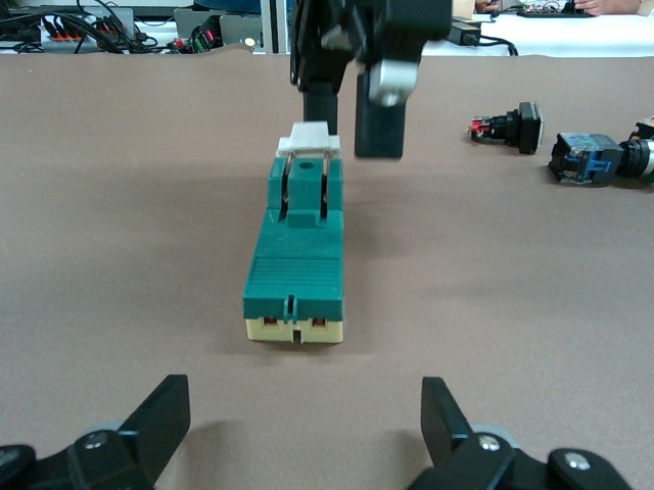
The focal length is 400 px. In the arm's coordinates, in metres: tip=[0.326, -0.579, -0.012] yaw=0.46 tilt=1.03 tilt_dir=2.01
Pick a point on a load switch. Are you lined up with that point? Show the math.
Load switch: pixel (295, 267)
Going straight down, the gripper lands at: (305, 399)
Error right in the picture: about -0.006 m
Error up in the picture: about 0.045 m
Picture right, in the arm's axes = (cos(yaw), sin(yaw)) = (cos(0.46), sin(0.46)) = (0.896, 0.444)
Picture up, in the arm's axes = (-sin(yaw), cos(yaw)) = (-0.444, 0.896)
Move = error right * picture right + error up * picture up = -0.006 * (0.896, 0.444) + 0.045 * (-0.444, 0.896) = (-0.025, 0.038) m
New position = tip + move = (0.326, -0.579) + (-0.025, 0.038) = (0.301, -0.541) m
Distance to move = sqrt((-0.025)^2 + 0.038^2) = 0.045 m
Lined up (within 0.02 m)? 0.045 >= 0.02, so no
